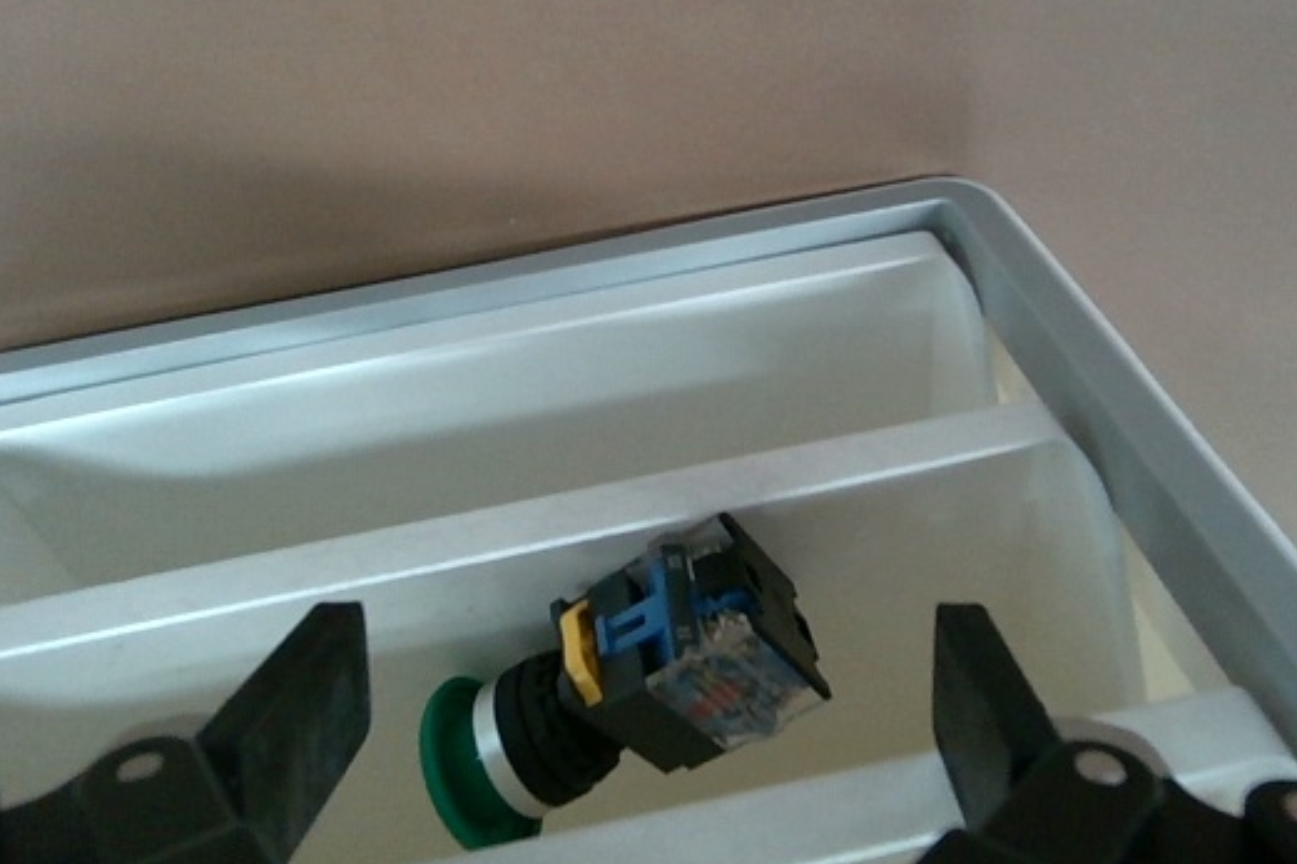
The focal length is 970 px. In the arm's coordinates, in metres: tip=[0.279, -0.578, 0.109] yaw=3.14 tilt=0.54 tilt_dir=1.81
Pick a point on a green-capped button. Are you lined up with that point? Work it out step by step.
Green-capped button: pixel (471, 795)
Going straight down, the gripper lands at: (651, 659)
Offset right in the image ≈ -0.039 m
Offset up in the image ≈ -0.046 m
Image right, in the arm's axes = (cos(yaw), sin(yaw)) = (cos(3.14), sin(3.14)) = (-1.000, 0.002)
Image up, in the arm's axes = (-sin(yaw), cos(yaw)) = (-0.002, -1.000)
Move = offset right × image right + offset up × image up = -0.039 × (-1.000, 0.002) + (-0.046) × (-0.002, -1.000) = (0.039, 0.046) m
New position = tip + move = (0.279, -0.578) + (0.039, 0.046) = (0.318, -0.532) m
Length of the move = √(0.039² + 0.046²) = 0.060 m
Lined up (within 0.02 m)? 0.060 ≥ 0.02, so no
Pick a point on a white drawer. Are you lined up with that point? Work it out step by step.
White drawer: pixel (506, 534)
Going straight down, the gripper lands at: (651, 659)
Offset right in the image ≈ -0.025 m
Offset up in the image ≈ 0.001 m
Image right, in the arm's axes = (cos(yaw), sin(yaw)) = (cos(3.14), sin(3.14)) = (-1.000, 0.002)
Image up, in the arm's axes = (-sin(yaw), cos(yaw)) = (-0.002, -1.000)
Move = offset right × image right + offset up × image up = -0.025 × (-1.000, 0.002) + 0.001 × (-0.002, -1.000) = (0.025, -0.001) m
New position = tip + move = (0.279, -0.578) + (0.025, -0.001) = (0.304, -0.579) m
Length of the move = √(0.025² + (-0.001)²) = 0.025 m
Lined up (within 0.02 m)? 0.025 ≥ 0.02, so no
